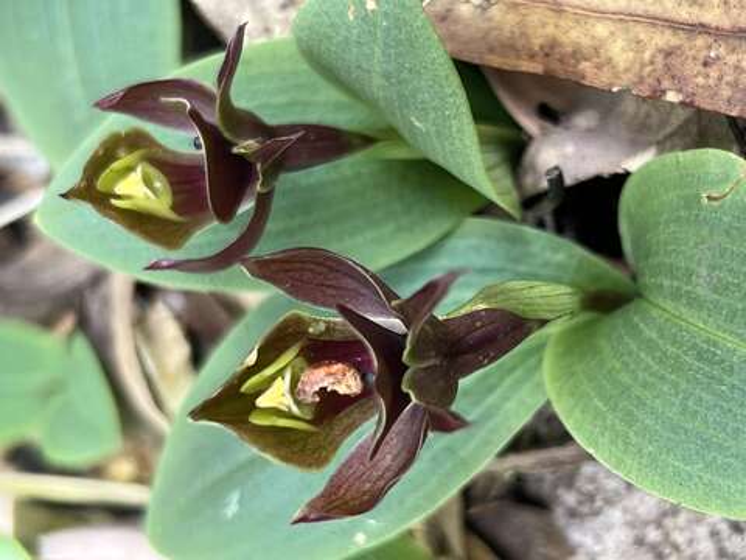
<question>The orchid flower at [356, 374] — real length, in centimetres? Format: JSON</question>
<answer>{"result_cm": 2.9}</answer>
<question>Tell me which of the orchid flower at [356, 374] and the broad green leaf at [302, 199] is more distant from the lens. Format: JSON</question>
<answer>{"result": "broad green leaf"}</answer>
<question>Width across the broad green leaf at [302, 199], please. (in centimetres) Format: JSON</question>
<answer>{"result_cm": 2.4}</answer>
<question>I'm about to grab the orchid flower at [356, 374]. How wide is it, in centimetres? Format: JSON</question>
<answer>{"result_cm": 2.0}</answer>
